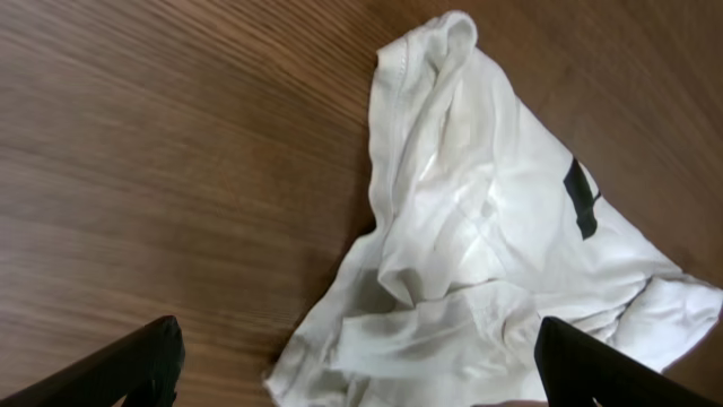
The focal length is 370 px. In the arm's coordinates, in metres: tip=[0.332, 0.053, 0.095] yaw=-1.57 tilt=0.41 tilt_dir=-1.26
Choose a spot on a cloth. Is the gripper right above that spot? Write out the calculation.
Cloth: at (501, 248)
Going straight down, the gripper lands at: (283, 206)
Gap right in the image ≈ 0.134 m
Gap up in the image ≈ -0.039 m
Image right, in the arm's axes = (cos(yaw), sin(yaw)) = (cos(-1.57), sin(-1.57)) = (0.001, -1.000)
Image up, in the arm's axes = (-sin(yaw), cos(yaw)) = (1.000, 0.001)
Move = gap right × image right + gap up × image up = 0.134 × (0.001, -1.000) + (-0.039) × (1.000, 0.001) = (-0.039, -0.134) m
Target = tip + move = (0.332, 0.053) + (-0.039, -0.134) = (0.293, -0.081) m
Distance to move = √((-0.039)² + (-0.134)²) = 0.140 m
Lined up (within 0.02 m)? 0.140 ≥ 0.02, so no
